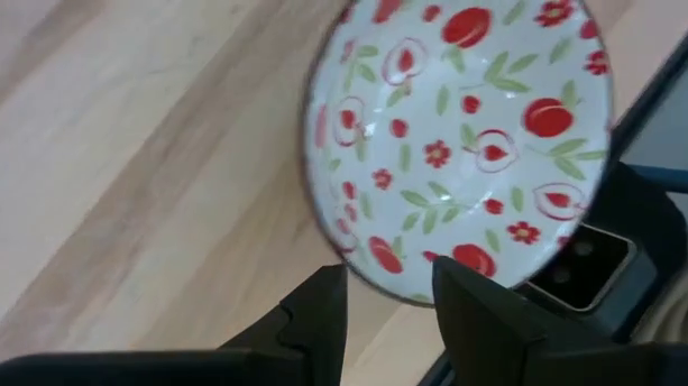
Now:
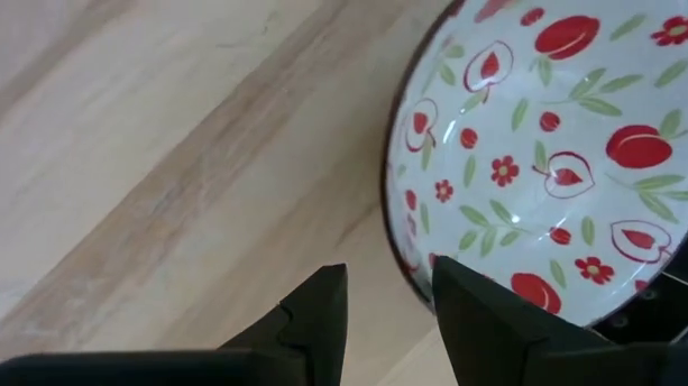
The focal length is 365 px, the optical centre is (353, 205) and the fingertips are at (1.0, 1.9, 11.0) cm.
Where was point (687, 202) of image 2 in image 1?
[591, 161]
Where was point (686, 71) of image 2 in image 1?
[569, 46]
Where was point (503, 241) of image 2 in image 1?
[444, 218]
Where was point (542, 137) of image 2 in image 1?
[467, 119]
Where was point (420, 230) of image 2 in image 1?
[361, 217]
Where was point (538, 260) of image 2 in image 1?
[475, 231]
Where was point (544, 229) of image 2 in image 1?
[479, 202]
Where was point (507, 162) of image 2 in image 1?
[439, 145]
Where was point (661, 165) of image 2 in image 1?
[568, 131]
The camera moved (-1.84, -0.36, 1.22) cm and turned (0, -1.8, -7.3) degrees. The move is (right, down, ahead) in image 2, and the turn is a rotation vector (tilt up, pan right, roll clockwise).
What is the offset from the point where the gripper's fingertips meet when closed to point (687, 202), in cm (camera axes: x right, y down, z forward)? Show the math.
Same point in image 1: (591, 161)
Lens distortion: small
Without the rotation = (591, 161) rotated by (0, 1.8, 7.3) degrees = (611, 192)
Shift in x = 611 − 687 = -76 px
Pixels from centre = 611 − 353 = 258 px
Depth = (focal length × move right − pixels from centre × move ahead) / shift = (365 × (-1.84) − 258 × 1.22) / (-76) = (-671.6 − 314.76) / (-76) = -986.36 / (-76) = 13.0 cm
Right of the camera ≈ 12.1 cm
Down from the camera ≈ -0.1 cm
Offset = (right, down, depth) − fingertips = (12.1, -0.1, 13.0) − (1.0, 1.9, 11.0) = (11.1, -2.0, 2.0) cm
Between the fingers? no
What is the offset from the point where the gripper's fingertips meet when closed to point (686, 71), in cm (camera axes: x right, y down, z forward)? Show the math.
Same point in image 1: (569, 46)
Lens distortion: small
Without the rotation = (569, 46) rotated by (0, 1.8, 7.3) degrees = (604, 73)
Shift in x = 604 − 686 = -82 px
Pixels from centre = 604 − 353 = 251 px
Depth = (focal length × move right − pixels from centre × move ahead) / shift = (365 × (-1.84) − 251 × 1.22) / (-82) = (-671.6 − 306.22) / (-82) = -977.82 / (-82) = 11.9 cm
Right of the camera ≈ 11.0 cm
Down from the camera ≈ -4.5 cm
Offset = (right, down, depth) − fingertips = (11.0, -4.5, 11.9) − (1.0, 1.9, 11.0) = (10.0, -6.4, 0.9) cm
Between the fingers? no
